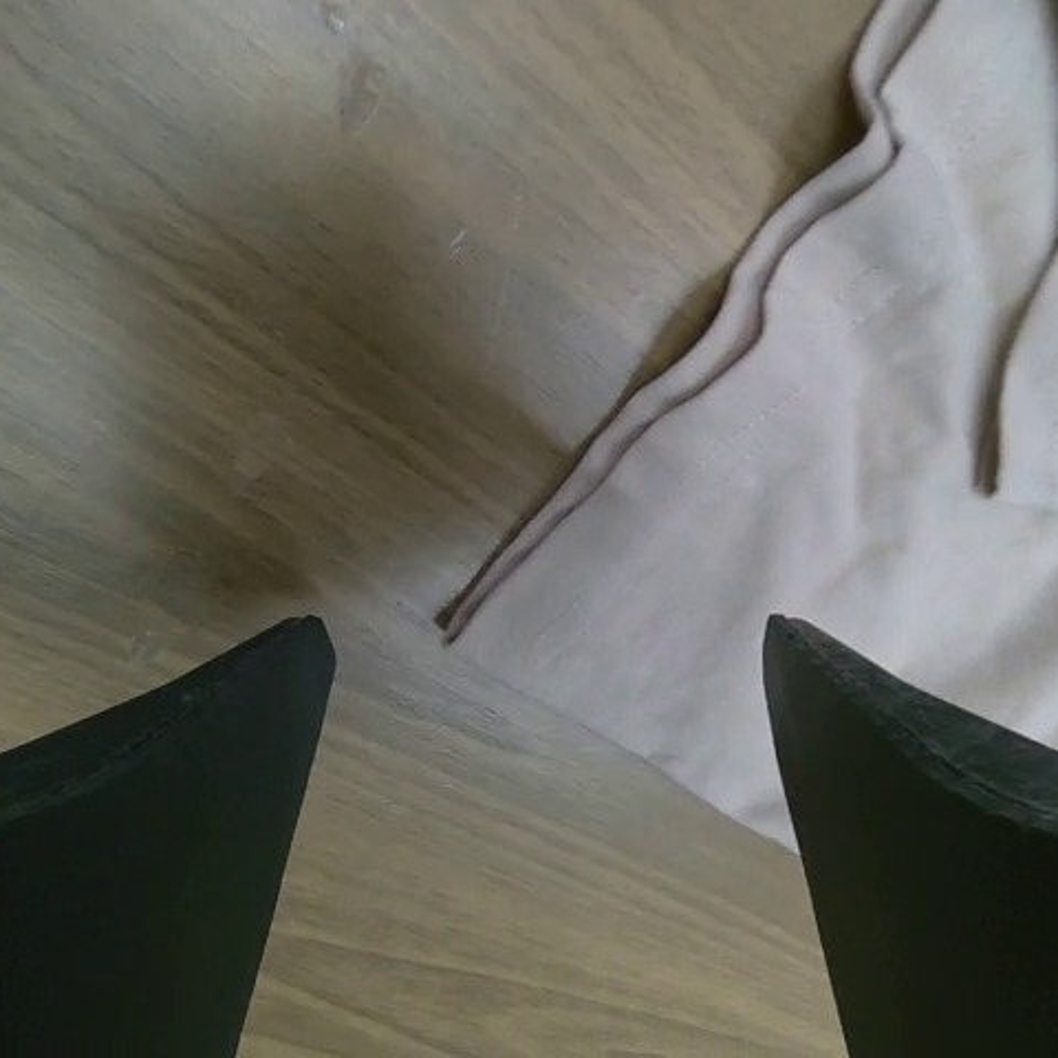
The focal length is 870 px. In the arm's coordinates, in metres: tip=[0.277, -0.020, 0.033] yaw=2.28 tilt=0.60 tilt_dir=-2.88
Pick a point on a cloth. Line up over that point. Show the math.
Cloth: at (966, 428)
Going straight down, the gripper lands at: (514, 582)
Gap right in the picture ≈ 0.100 m
Gap up in the picture ≈ 0.025 m
Picture right, in the arm's axes = (cos(yaw), sin(yaw)) = (cos(2.28), sin(2.28)) = (-0.651, 0.759)
Picture up, in the arm's axes = (-sin(yaw), cos(yaw)) = (-0.759, -0.651)
Move = gap right × picture right + gap up × picture up = 0.100 × (-0.651, 0.759) + 0.025 × (-0.759, -0.651) = (-0.084, 0.060) m
Target = tip + move = (0.277, -0.020) + (-0.084, 0.060) = (0.193, 0.040) m
Length of the move = √((-0.084)² + 0.060²) = 0.103 m
Already lined up (within 0.02 m)? 0.103 ≥ 0.02, so no
